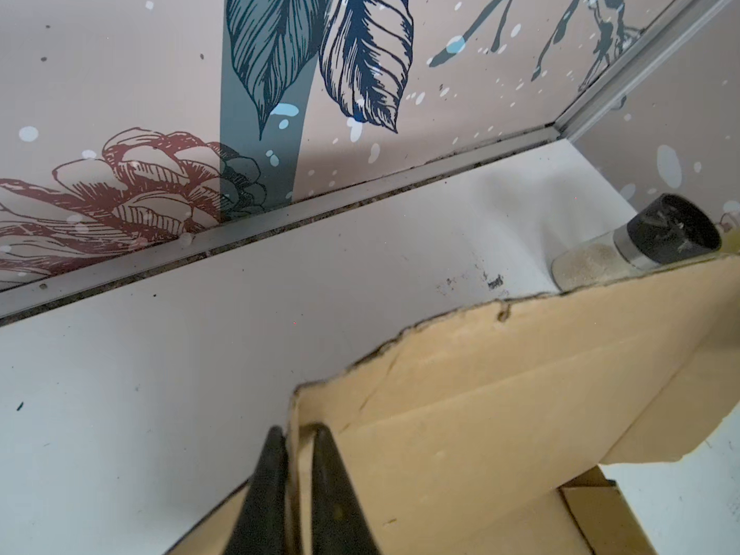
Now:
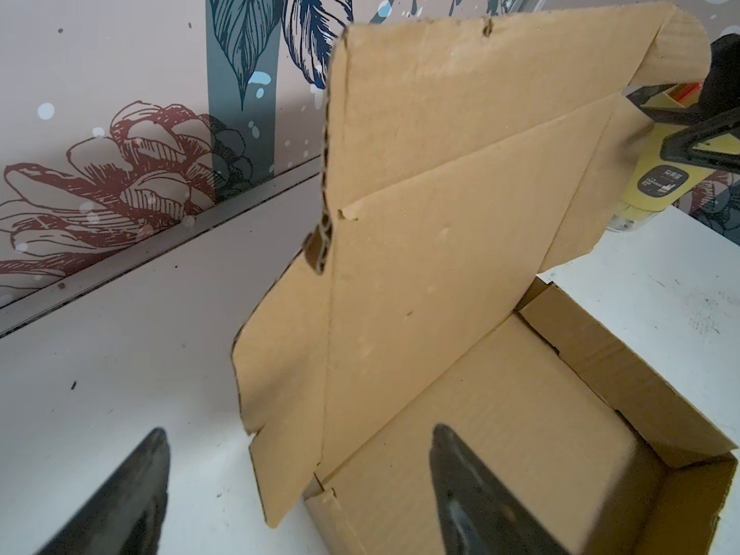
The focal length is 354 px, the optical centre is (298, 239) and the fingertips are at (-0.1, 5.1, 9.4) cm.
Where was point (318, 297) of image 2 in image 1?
out of view
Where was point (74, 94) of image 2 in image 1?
[61, 119]
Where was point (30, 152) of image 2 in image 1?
[12, 169]
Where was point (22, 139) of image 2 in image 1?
[2, 157]
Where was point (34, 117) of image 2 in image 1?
[15, 138]
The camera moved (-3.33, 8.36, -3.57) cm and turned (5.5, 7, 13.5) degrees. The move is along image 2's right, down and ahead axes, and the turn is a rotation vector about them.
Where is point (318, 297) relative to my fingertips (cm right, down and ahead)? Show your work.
In image 1: out of view, so can't triangulate
Depth: about 11.7 cm
Right of the camera = (x - centre x) * depth / focal length = (318 - 298) * 11.7 / 354 = 0.7 cm
Down from the camera = (y - centre y) * depth / focal length = (297 - 239) * 11.7 / 354 = 1.9 cm
From the fingertips = (right, down, depth) - fingertips = (0.7, 1.9, 11.7) - (-0.1, 5.1, 9.4) = (0.8, -3.2, 2.3) cm
If I closed now, would that point be between the fingertips? no
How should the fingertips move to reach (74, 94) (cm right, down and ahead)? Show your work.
In image 1: (61, 119)
Lens distortion: small
With the camera's turn undone = (61, 119) rotated by (-5.5, -7, -13.5) degrees = (-21, 213)
Shift in y = 213 - 94 = 119 px
Pixels from centre = 213 - 239 = -26 px
Depth = (focal length * move down - pixels from centre * move ahead) / shift = (354 * 8.36 - (-26) * (-3.57)) / 119 = (2959.44 - 92.82) / 119 = 2866.62 / 119 = 24.1 cm
Right of the camera: about -15.2 cm
Down from the camera: about -9.2 cm
From the fingertips = (right, down, depth) - fingertips = (-15.2, -9.2, 24.1) - (-0.1, 5.1, 9.4) = (-15.1, -14.3, 14.7) cm
If I closed now, would that point be between the fingertips? no
